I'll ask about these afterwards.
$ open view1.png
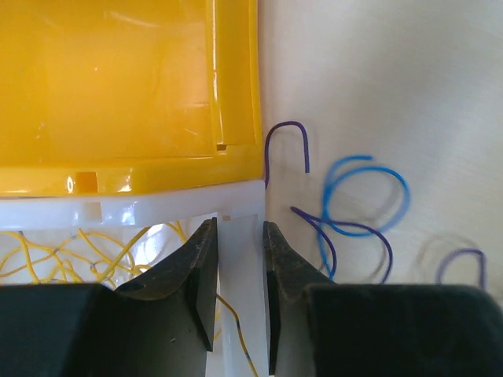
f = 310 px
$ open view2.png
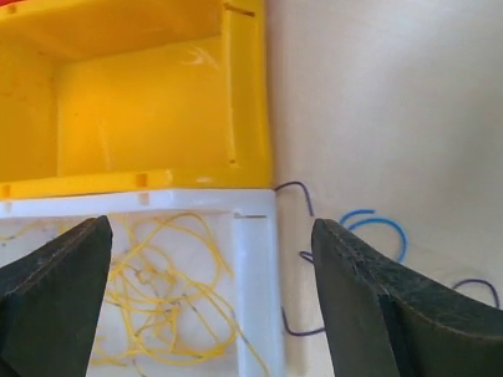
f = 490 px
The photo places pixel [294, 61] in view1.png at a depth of 158 mm.
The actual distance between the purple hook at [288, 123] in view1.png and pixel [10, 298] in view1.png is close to 146 mm.
